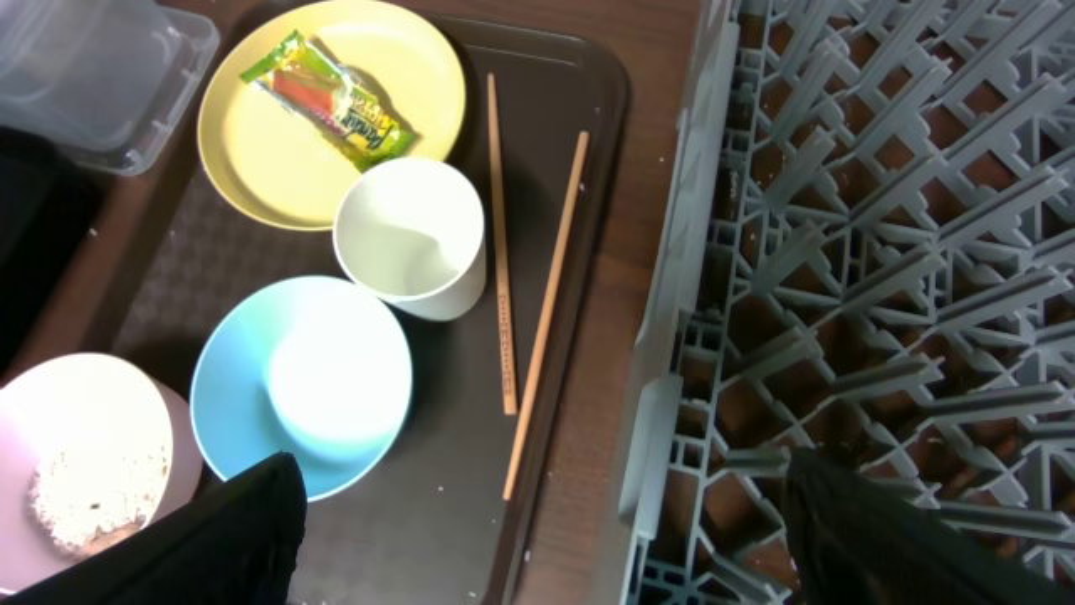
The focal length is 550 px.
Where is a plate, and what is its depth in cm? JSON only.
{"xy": [281, 175], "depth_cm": 37.6}
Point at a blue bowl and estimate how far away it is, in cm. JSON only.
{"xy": [299, 389], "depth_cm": 33.2}
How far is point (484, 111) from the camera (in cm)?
38.3
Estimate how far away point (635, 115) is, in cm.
38.1
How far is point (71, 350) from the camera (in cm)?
34.9
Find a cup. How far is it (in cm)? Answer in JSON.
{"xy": [409, 227], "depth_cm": 33.1}
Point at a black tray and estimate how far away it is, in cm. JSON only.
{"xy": [415, 538], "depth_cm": 30.6}
